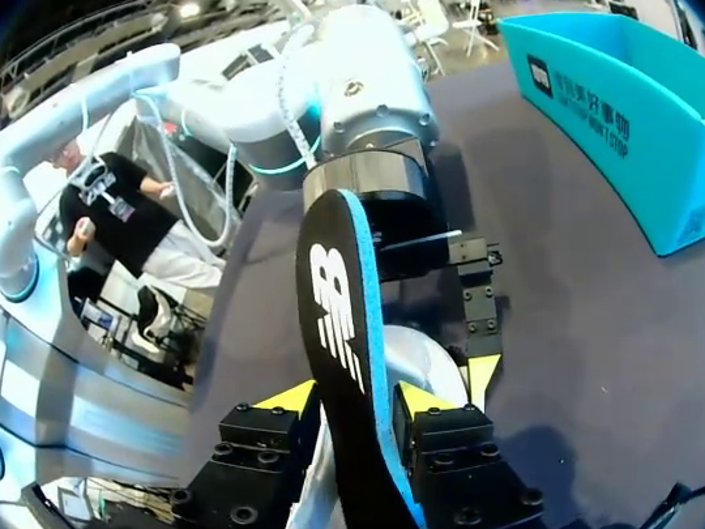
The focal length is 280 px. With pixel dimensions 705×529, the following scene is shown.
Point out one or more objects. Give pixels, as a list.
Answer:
- insole (340, 354)

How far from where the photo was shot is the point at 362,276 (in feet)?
0.298

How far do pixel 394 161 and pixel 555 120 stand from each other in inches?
12.90

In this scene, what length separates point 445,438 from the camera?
0.069 metres

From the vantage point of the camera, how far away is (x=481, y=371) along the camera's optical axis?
5.71 inches

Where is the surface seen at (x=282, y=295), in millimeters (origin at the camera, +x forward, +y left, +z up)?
(368, 96, -42)

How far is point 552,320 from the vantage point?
0.170 metres

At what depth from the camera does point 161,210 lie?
1.118 meters

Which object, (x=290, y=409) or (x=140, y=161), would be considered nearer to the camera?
(x=290, y=409)

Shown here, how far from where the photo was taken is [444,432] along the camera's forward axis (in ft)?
0.232

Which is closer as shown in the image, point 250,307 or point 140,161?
point 250,307

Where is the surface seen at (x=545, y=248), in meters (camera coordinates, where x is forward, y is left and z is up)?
(0.203, -0.173, 0.017)

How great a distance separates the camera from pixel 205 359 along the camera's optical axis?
1.303ft

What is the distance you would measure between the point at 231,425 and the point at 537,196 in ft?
1.017

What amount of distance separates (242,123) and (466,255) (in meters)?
0.229

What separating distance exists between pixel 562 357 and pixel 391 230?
0.158 m

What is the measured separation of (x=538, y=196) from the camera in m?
0.234

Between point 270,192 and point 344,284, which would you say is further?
point 270,192
